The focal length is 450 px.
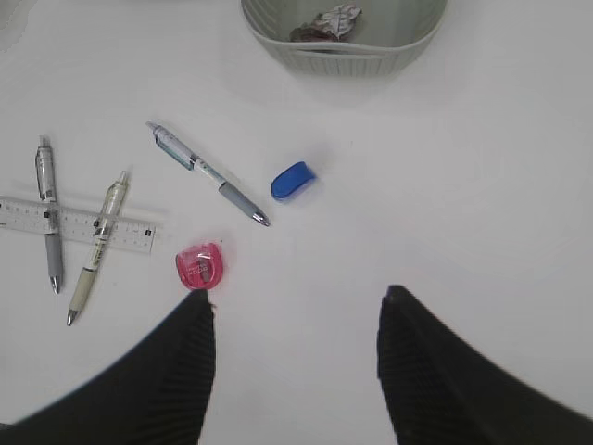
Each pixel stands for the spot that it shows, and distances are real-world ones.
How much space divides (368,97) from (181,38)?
187 millimetres

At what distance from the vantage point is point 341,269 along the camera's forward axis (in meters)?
0.401

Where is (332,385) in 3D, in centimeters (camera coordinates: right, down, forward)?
(2.9, 15.5, 39.5)

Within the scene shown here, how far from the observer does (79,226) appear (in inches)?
17.00

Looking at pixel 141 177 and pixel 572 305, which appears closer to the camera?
pixel 572 305

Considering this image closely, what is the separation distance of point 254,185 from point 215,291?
0.102m

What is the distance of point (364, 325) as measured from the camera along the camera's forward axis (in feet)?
1.296

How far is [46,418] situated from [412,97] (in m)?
0.386

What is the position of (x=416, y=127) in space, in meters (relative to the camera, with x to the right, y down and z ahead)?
(0.104, -0.069, 0.402)

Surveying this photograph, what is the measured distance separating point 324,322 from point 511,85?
261 millimetres

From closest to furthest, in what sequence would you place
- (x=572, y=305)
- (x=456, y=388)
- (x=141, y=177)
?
(x=456, y=388) < (x=572, y=305) < (x=141, y=177)

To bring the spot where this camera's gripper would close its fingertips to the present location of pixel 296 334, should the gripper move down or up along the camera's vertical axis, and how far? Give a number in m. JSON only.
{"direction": "down", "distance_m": 0.088}

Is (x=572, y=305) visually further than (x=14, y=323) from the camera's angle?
No

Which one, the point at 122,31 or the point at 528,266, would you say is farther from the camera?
the point at 122,31

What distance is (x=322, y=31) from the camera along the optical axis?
1.294ft

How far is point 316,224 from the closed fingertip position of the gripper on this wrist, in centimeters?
28.6

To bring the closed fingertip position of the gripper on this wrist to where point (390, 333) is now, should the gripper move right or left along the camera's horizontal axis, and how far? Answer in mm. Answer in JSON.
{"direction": "right", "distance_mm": 23}

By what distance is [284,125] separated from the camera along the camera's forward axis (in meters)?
0.416

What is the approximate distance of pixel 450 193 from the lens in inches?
15.52

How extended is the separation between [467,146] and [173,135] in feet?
0.871

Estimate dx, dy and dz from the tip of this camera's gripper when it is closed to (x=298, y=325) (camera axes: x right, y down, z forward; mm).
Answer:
(2, 81, 281)

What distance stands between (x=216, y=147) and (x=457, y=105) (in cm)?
21.9

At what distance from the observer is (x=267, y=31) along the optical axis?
0.377 m

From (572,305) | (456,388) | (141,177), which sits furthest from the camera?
(141,177)

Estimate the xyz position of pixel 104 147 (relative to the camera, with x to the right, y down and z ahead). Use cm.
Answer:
(-18.5, -5.5, 43.6)

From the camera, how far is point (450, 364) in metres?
0.081

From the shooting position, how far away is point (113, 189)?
0.426 metres
